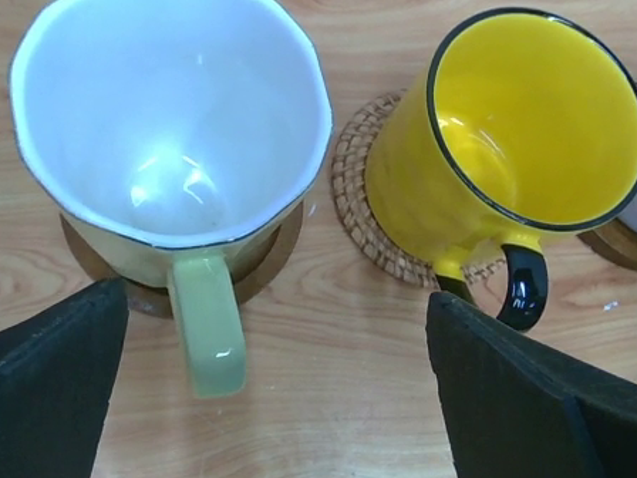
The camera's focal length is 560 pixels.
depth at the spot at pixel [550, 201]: 10.1 in
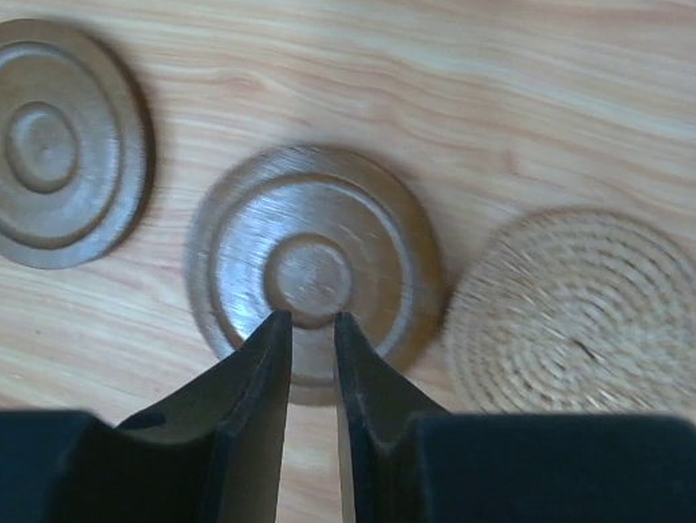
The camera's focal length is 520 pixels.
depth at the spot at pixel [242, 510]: 2.7 in
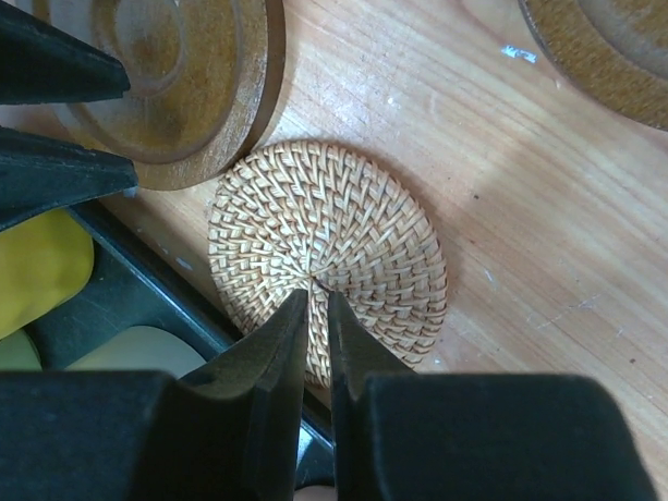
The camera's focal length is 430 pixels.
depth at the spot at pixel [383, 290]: 6.1 in
